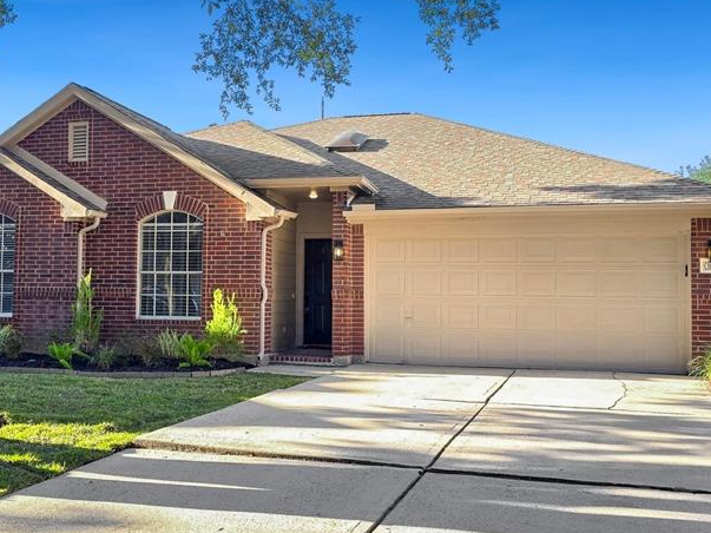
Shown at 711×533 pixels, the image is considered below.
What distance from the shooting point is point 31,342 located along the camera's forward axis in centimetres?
1137

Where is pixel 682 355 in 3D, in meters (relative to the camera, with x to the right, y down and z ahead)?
(4.84, 1.33, 11.23)

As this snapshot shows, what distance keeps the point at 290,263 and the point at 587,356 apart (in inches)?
201

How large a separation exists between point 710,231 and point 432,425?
262 inches

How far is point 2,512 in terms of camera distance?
12.5 feet

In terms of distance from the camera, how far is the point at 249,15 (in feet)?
30.0

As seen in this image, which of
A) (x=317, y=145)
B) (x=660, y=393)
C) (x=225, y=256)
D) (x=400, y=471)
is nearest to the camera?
(x=400, y=471)

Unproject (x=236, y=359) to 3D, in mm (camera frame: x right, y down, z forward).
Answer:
(-1853, 1437, 11112)

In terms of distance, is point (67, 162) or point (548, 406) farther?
point (67, 162)

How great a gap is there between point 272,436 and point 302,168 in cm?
678

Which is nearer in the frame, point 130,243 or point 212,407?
point 212,407

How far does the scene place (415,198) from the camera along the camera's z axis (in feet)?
38.8

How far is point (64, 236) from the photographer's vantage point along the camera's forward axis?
1138 centimetres

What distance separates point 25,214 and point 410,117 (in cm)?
911

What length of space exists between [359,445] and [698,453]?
2571 millimetres

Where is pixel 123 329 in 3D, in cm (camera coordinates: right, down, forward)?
(-380, 103, 1156)

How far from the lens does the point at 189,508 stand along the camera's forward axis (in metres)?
4.01

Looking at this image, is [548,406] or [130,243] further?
[130,243]

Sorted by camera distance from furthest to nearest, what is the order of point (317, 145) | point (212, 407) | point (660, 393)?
1. point (317, 145)
2. point (660, 393)
3. point (212, 407)

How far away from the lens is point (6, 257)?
1174 centimetres

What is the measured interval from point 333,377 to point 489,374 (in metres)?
2.33

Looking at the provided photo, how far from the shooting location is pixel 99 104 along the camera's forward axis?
1181 centimetres

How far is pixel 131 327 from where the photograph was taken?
1155 centimetres
